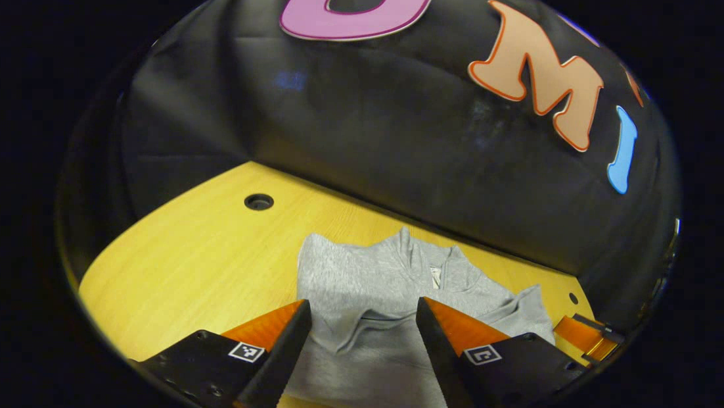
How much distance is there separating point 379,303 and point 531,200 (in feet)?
1.125

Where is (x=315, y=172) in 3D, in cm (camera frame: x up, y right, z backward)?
(7.0, -9.2, -40.3)

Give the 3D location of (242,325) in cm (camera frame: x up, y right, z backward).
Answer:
(-7.9, -7.1, -8.9)

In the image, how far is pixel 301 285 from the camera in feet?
0.628

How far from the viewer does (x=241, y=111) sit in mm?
361

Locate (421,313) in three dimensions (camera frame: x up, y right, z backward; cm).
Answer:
(-9.2, 4.4, -13.2)

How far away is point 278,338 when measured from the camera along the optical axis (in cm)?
8.3

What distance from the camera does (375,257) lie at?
0.275 metres

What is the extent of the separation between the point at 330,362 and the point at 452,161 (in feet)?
1.137

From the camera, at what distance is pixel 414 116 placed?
0.968 feet

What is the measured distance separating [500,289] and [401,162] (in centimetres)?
28.7

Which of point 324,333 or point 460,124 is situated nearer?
point 324,333

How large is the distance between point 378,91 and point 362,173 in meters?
0.165

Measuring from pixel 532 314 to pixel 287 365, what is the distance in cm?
33.5

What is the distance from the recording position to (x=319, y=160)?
38.4 cm

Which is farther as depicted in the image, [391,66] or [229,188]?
[229,188]

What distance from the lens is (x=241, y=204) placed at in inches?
12.14

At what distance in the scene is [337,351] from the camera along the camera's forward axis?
140 millimetres

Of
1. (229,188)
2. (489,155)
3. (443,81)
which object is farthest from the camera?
(229,188)

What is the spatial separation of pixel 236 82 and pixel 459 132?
17.95 inches

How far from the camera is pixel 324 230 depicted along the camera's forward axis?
315mm

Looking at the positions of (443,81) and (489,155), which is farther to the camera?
(489,155)

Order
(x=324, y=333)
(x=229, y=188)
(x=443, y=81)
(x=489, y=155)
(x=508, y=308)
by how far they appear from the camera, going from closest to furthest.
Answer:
(x=324, y=333) → (x=508, y=308) → (x=443, y=81) → (x=489, y=155) → (x=229, y=188)
